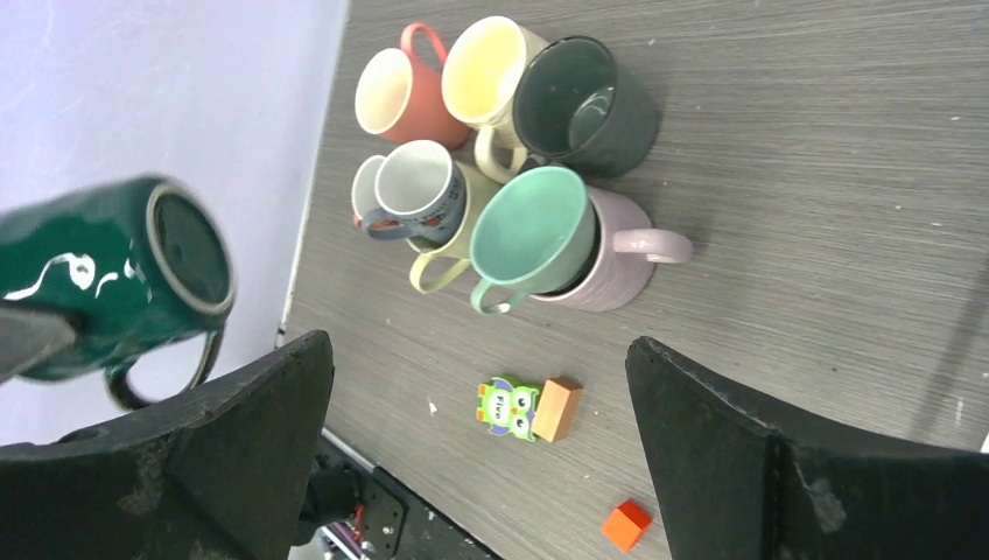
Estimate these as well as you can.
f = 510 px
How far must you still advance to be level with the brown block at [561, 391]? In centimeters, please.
Looks like 12.5 cm.
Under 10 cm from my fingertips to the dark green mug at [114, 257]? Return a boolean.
false
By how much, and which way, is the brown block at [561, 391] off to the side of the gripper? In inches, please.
That's 2.6 in right.
